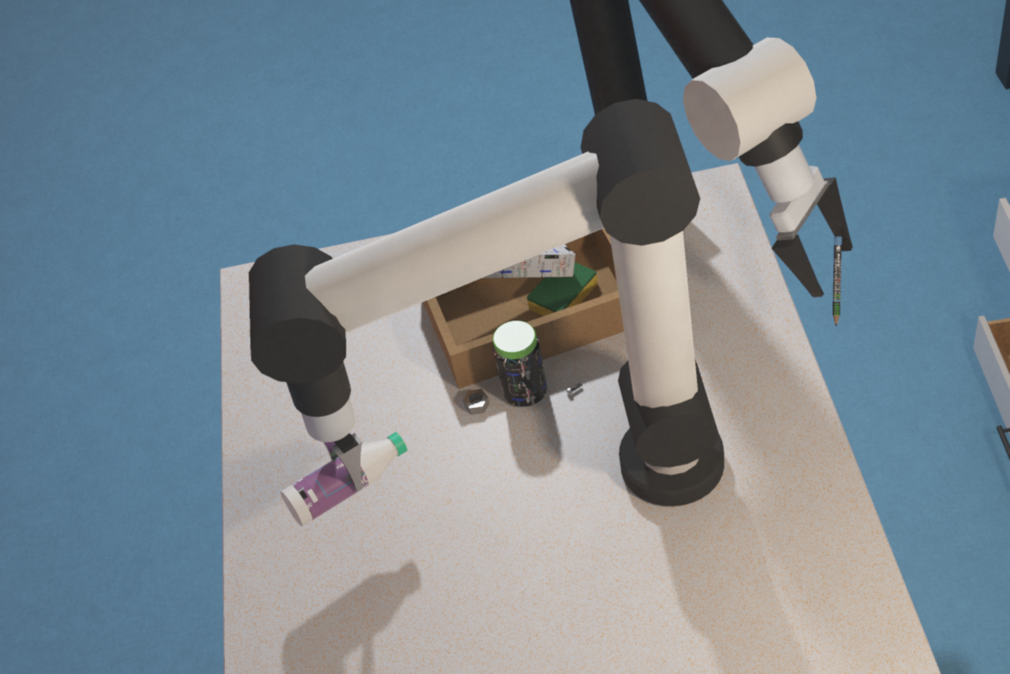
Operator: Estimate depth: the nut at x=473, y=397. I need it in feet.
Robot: 6.6 feet
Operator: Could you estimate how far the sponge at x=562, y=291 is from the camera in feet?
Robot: 6.9 feet
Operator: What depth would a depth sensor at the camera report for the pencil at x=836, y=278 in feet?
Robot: 5.9 feet
